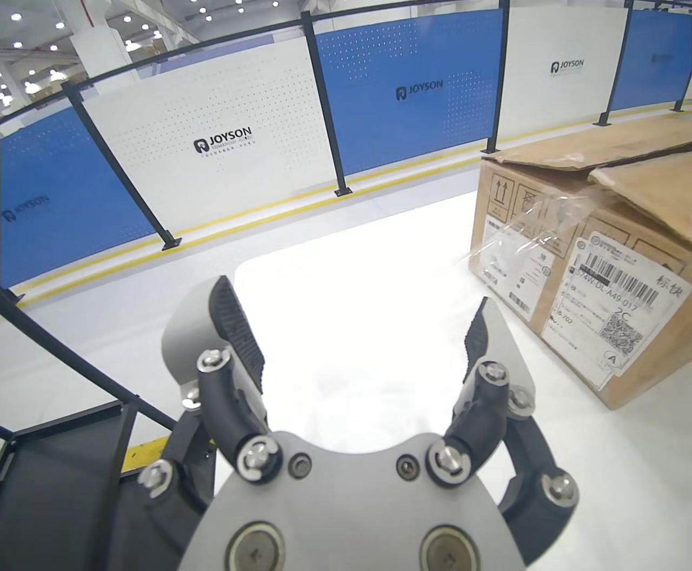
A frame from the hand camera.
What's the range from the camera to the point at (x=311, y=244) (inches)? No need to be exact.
It's 21 in away.
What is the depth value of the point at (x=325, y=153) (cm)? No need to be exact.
The camera is 203 cm from the point at (x=325, y=153).
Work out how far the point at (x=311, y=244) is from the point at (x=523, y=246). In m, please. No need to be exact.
I'd say 0.37 m.
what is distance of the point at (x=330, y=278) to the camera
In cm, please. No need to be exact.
About 44 cm.
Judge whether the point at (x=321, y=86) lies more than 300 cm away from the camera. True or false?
False
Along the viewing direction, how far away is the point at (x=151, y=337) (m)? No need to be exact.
Roughly 1.31 m from the viewpoint.
